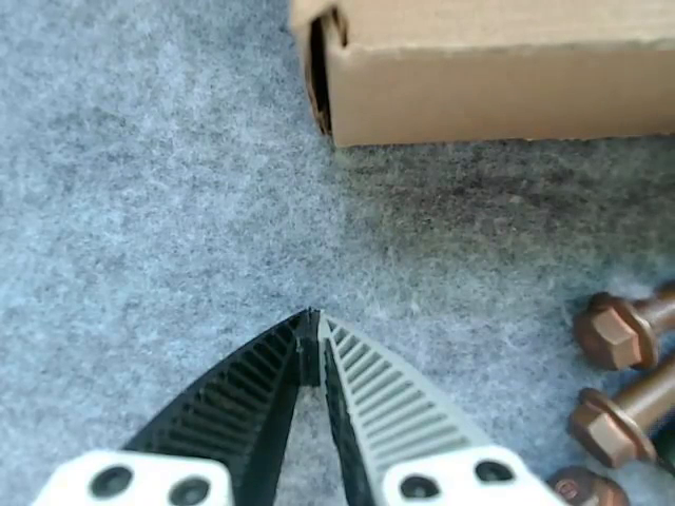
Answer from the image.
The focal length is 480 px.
what is distance of pixel <250, 227> to the camera
Measure in centimeters.
Approximately 12.3 cm

what is distance of pixel <552, 22> to the camera
Measure in centimeters.
Approximately 6.0 cm

what is distance of pixel <615, 222> to the camera
Measure in centimeters.
Approximately 12.3 cm

what is distance of pixel <228, 452> to the camera
Measure in centimeters.
Approximately 8.0 cm

what is distance of pixel <662, 272> to the camera
Measure in centimeters.
Approximately 12.3 cm

what is distance of pixel <574, 449> to the camera
Measure in centimeters.
Approximately 12.5 cm

What's the depth to pixel <346, 393> (centimeters)?
Approximately 9.5 cm

How far from pixel <662, 272> is pixel <228, 452> (centimeters)?
Approximately 11.4 cm

